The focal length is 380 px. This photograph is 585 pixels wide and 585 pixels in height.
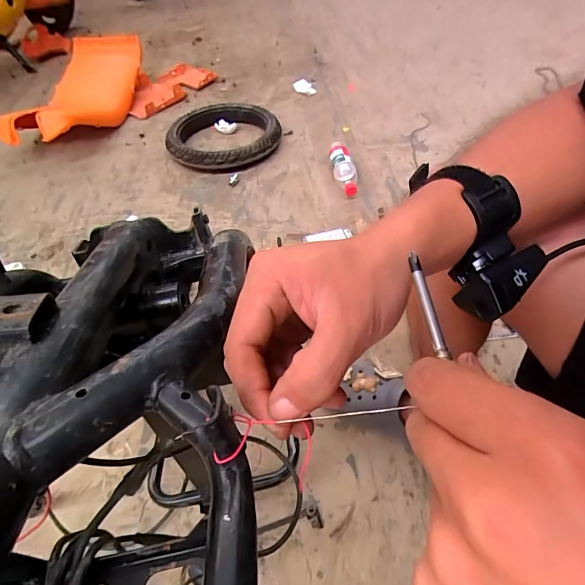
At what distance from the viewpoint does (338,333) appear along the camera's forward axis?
167 millimetres

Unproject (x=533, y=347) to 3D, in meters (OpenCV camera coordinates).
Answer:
(0.243, 0.056, 0.380)

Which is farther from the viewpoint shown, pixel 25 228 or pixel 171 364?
pixel 25 228

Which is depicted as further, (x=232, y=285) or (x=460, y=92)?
(x=460, y=92)

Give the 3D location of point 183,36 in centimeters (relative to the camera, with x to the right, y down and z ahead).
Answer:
(-54.4, -128.4, 193.2)

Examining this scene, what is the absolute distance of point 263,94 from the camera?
1.484 meters

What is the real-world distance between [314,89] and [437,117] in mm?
479

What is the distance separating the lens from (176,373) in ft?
0.641

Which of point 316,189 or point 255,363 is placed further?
point 316,189

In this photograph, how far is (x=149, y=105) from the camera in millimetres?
1345

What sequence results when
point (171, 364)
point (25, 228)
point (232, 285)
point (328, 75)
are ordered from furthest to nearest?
1. point (328, 75)
2. point (25, 228)
3. point (232, 285)
4. point (171, 364)

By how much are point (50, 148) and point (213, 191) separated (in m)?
0.589

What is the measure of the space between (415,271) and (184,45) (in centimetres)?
213.3

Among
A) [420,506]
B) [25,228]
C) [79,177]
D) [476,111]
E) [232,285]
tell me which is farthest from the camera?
[476,111]

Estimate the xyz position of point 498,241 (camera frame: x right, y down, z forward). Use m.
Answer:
(0.136, -0.034, 0.249)

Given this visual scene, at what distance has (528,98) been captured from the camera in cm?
146.5

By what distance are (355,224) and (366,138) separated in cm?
43.5

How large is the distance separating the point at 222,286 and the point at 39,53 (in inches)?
84.77

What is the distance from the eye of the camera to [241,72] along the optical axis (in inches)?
62.82

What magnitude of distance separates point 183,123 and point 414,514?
1238 mm

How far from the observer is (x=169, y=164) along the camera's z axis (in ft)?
3.835

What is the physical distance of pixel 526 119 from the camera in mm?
275

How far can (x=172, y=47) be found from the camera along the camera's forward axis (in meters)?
1.820
